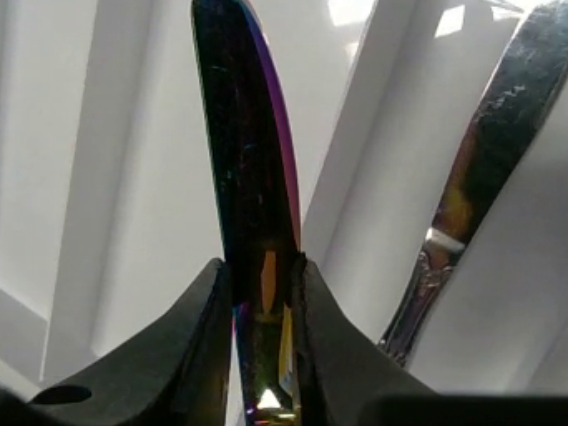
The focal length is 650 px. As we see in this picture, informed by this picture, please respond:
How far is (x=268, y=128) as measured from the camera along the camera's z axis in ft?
0.44

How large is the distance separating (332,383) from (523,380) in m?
0.18

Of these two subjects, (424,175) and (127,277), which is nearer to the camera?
(424,175)

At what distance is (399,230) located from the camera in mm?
236

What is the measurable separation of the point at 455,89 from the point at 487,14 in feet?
0.08

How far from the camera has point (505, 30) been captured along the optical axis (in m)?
0.20

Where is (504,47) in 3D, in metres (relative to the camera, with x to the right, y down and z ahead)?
(0.069, -0.051, 0.200)

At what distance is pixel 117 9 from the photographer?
25.3 cm

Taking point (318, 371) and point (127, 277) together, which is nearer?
point (318, 371)

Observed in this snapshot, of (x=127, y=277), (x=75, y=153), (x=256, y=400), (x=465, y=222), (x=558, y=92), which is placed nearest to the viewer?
(x=256, y=400)

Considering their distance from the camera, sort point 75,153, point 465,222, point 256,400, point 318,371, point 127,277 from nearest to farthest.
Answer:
1. point 318,371
2. point 256,400
3. point 465,222
4. point 75,153
5. point 127,277

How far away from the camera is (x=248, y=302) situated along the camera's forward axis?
5.70 inches

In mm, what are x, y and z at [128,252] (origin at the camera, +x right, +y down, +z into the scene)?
(-72, 18, 304)

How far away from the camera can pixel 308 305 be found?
0.366 feet

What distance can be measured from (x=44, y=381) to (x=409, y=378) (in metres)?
0.28

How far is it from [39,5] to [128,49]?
0.05m

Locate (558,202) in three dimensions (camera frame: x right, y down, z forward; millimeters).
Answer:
(89, -3, 208)

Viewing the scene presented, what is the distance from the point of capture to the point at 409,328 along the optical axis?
0.806ft

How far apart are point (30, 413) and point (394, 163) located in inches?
7.83

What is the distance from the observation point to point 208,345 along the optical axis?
99 millimetres

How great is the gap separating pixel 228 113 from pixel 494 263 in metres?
0.13

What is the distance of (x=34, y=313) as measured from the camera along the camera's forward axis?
13.73 inches

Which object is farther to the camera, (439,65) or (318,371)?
(439,65)
